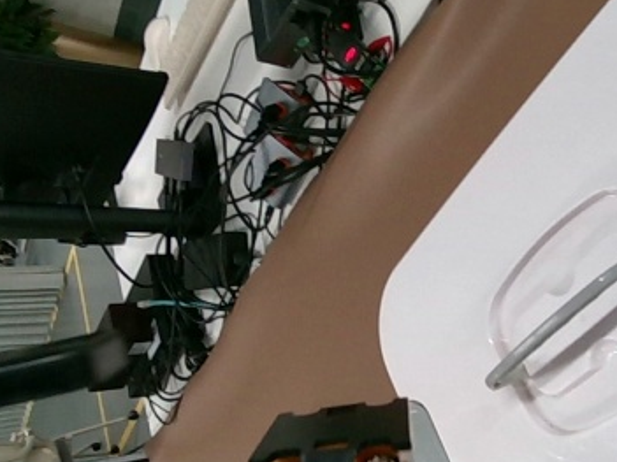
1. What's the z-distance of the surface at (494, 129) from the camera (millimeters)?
589 mm
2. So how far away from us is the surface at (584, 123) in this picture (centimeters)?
33.2 cm
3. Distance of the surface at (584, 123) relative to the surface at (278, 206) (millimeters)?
648 mm
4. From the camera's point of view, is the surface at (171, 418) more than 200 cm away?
no
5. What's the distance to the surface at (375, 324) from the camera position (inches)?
29.4 in
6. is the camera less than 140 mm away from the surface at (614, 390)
no
